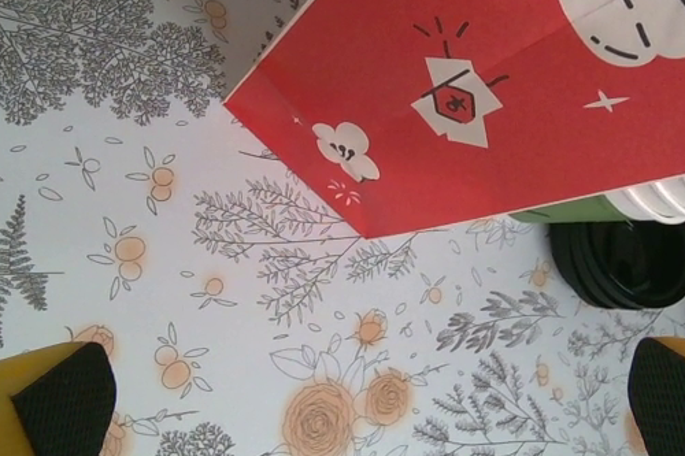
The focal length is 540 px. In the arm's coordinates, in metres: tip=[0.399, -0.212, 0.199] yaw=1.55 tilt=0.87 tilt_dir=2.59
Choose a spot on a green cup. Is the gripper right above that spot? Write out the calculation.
Green cup: pixel (593, 208)
Spot straight below the gripper: (167, 337)
Error right in the image ≈ 0.197 m
Error up in the image ≈ 0.061 m
Image right, in the arm's axes = (cos(yaw), sin(yaw)) = (cos(1.55), sin(1.55)) = (0.021, 1.000)
Image up, in the arm's axes = (-sin(yaw), cos(yaw)) = (-1.000, 0.021)
Move = error right × image right + error up × image up = 0.197 × (0.021, 1.000) + 0.061 × (-1.000, 0.021) = (-0.057, 0.198) m
Goal = tip + move = (0.399, -0.212) + (-0.057, 0.198) = (0.342, -0.014) m
Length of the move = √((-0.057)² + 0.198²) = 0.206 m
Lined up (within 0.02 m)? 0.206 ≥ 0.02, so no
